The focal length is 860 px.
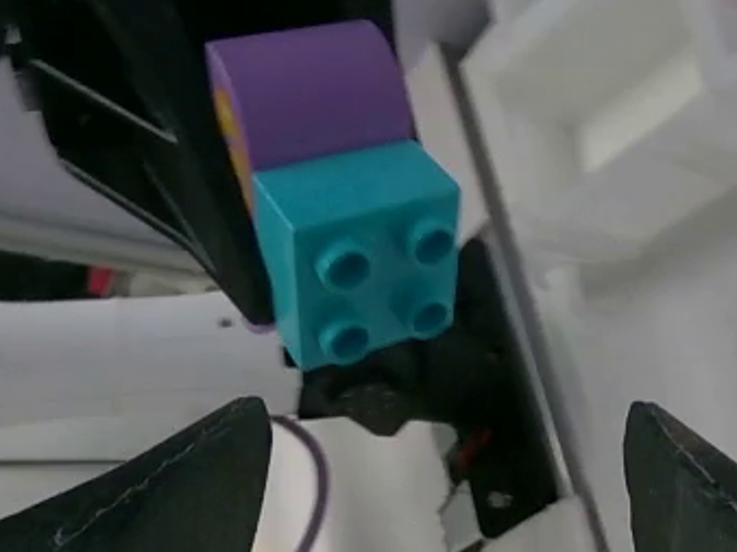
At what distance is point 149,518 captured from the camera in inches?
3.86

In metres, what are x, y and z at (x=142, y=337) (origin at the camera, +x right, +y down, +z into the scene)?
(-0.115, 0.032, 0.460)

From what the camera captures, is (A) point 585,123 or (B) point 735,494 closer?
(B) point 735,494

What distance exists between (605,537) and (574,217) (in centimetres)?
17.8

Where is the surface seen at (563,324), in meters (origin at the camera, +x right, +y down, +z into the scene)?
(0.120, 0.029, 0.514)

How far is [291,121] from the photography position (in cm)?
15.1

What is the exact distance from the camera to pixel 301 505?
780 millimetres

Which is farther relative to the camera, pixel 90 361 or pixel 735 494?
pixel 90 361

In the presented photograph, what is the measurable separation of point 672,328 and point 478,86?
0.927 feet

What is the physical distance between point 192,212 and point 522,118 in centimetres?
37.7

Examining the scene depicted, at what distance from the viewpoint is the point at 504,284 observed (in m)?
0.564

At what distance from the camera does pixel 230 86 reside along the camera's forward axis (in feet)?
0.490

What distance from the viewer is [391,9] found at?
0.179 metres

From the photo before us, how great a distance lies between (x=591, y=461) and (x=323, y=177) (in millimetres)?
371

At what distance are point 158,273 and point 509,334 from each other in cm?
42.2

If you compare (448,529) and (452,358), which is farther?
(448,529)

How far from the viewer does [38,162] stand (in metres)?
0.734

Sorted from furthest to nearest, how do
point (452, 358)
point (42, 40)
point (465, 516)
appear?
point (465, 516)
point (452, 358)
point (42, 40)

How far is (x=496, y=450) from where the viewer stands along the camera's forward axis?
1.747ft

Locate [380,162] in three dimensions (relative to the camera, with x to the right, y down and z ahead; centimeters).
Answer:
(0.2, -2.0, 15.2)

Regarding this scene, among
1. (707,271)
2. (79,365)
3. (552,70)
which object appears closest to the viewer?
(707,271)

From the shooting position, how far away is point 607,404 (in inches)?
18.47

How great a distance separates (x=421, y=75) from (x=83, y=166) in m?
0.547
